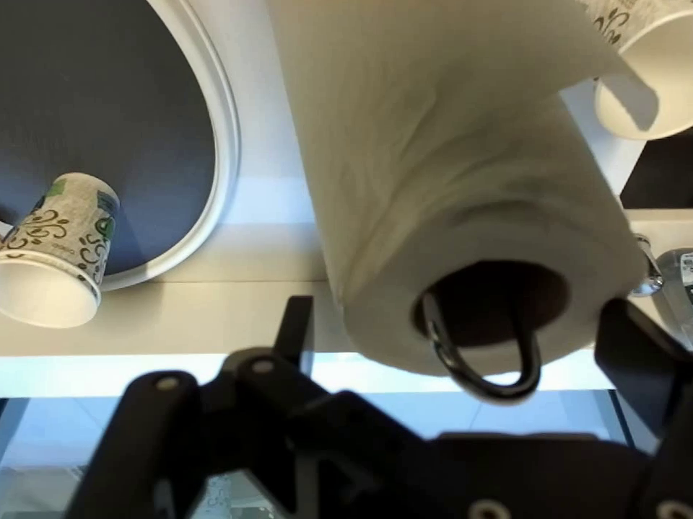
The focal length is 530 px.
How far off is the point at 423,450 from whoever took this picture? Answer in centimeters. 8.3 cm
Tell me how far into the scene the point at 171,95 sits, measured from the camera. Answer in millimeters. 434 mm
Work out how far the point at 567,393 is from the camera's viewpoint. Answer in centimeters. 78.9 cm
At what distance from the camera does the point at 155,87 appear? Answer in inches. 16.9 in
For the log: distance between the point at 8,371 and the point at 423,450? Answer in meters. 0.668 m
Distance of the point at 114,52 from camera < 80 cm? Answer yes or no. yes
